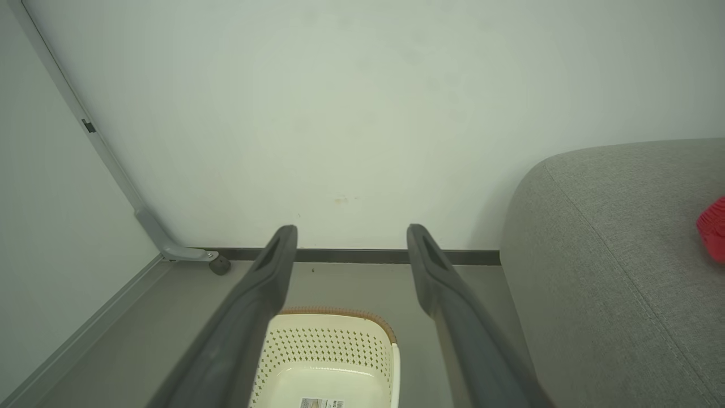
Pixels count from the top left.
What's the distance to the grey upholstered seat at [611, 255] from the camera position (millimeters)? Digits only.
274

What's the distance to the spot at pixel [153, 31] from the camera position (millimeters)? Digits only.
555

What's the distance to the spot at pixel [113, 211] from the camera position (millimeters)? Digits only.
772

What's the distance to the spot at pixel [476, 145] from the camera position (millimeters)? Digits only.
552

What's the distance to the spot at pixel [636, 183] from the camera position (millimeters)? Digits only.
323

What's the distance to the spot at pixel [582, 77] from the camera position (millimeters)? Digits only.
448

